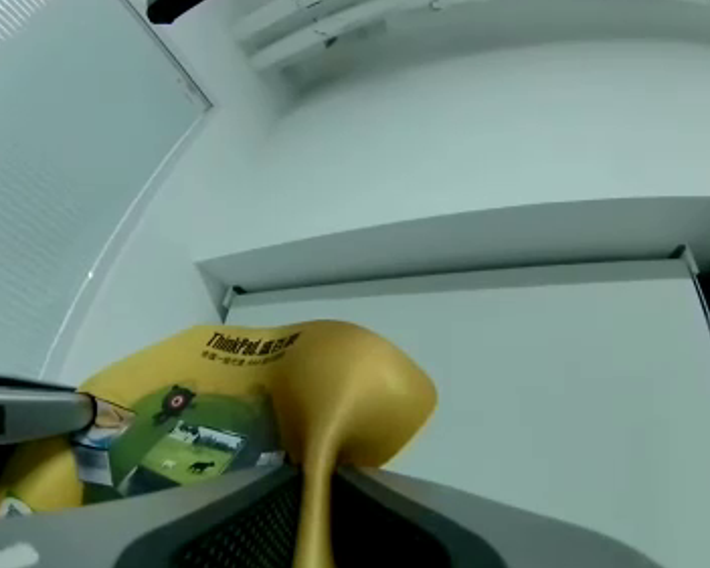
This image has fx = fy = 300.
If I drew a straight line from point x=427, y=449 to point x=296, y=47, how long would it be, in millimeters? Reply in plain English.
I get 1542 millimetres.
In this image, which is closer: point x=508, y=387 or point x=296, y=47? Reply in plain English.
Point x=508, y=387 is closer to the camera.
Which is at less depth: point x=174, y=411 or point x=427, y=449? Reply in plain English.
That's point x=174, y=411.
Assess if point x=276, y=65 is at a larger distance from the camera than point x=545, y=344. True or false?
true
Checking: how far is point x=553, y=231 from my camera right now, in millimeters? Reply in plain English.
It's about 595 millimetres away.
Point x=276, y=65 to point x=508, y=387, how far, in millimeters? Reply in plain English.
My estimate is 1728 millimetres.
